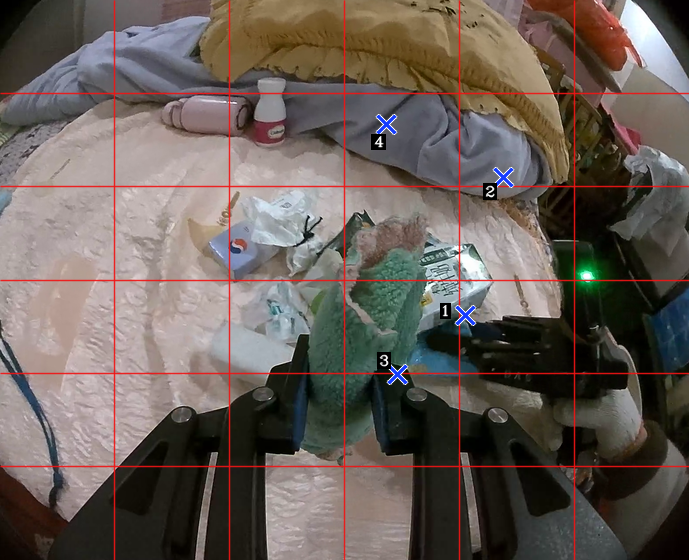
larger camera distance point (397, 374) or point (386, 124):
point (386, 124)
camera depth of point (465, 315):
27.0 centimeters
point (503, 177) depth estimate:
32.0 centimeters
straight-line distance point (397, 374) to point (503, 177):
35.7 centimeters
